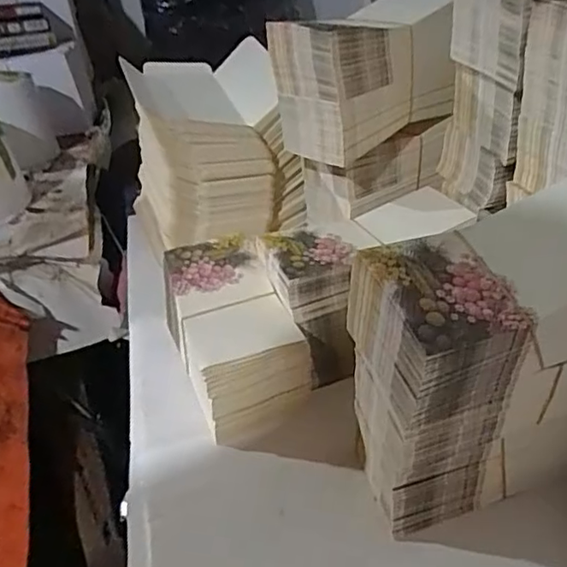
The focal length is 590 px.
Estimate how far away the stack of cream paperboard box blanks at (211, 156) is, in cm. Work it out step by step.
Edges: (250, 36), (282, 230)
True span ≈ 21.4 cm
Span in pixels = √((282 - 250)² + (230 - 36)²) = 197 px
Distance from the camera = focal length · true span / span in pixels = 590 · 21.4 / 197 = 64.1 cm
